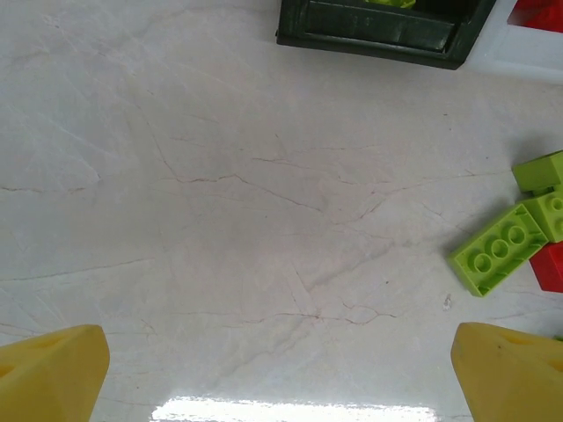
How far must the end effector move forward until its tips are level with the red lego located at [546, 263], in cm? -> 11.9 centimetres.
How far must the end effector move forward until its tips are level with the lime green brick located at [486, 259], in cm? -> 11.8 centimetres.
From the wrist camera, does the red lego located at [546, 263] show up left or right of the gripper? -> Right.
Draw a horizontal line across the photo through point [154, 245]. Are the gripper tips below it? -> Yes.
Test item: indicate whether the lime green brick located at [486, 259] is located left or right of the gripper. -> Right.
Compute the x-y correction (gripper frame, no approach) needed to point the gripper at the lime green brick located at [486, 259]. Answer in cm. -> 13.6 centimetres right, 5.3 centimetres down.
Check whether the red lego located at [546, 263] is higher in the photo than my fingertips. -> Yes.
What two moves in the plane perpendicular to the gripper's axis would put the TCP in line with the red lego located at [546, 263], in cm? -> 17.8 centimetres right, 5.7 centimetres down.
